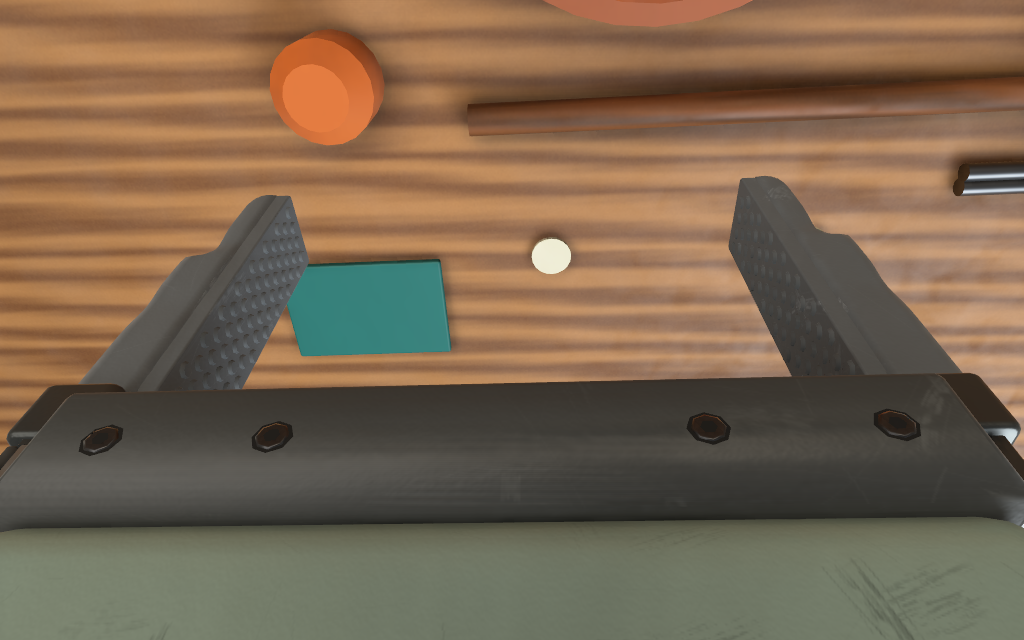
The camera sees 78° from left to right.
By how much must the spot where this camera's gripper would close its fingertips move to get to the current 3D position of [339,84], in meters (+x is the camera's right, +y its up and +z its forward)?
(-0.096, 0.105, 0.187)

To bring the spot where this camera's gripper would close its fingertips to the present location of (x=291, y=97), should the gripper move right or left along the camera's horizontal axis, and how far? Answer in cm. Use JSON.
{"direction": "left", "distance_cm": 12.4}

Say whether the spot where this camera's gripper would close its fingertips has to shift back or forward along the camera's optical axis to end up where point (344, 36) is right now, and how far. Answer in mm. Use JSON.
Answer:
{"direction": "forward", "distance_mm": 206}

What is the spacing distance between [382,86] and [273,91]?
6.4 cm

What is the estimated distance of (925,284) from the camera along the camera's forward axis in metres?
0.463

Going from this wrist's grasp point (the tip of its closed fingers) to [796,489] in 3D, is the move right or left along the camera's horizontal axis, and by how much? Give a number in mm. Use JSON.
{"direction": "right", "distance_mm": 29}

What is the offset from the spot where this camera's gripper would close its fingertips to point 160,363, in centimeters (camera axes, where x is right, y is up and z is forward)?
(-6.0, -3.3, -5.5)

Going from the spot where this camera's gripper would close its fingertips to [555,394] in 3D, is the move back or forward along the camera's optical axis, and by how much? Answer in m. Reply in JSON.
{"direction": "back", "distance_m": 0.085}

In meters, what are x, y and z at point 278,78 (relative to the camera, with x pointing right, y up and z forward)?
(-0.131, 0.135, 0.353)

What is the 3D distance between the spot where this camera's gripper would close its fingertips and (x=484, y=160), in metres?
0.269

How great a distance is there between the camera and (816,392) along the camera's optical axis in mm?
75

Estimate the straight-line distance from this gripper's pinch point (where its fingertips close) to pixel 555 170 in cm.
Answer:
27.1

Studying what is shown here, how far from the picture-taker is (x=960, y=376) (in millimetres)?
92

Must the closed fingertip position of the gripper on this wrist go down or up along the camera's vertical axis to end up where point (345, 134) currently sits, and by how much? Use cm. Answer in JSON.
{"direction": "up", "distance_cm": 8.4}

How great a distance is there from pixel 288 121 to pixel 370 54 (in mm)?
64

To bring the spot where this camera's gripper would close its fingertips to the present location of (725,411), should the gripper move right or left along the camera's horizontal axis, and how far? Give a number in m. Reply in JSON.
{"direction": "right", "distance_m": 0.024}

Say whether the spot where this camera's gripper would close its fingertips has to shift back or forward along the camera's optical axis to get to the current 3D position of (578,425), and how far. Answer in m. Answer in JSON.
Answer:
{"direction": "back", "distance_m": 0.089}

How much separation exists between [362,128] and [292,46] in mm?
56

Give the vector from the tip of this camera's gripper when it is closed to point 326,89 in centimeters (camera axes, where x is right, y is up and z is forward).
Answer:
(-10.4, 10.3, 18.9)

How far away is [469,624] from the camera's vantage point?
5.4 centimetres
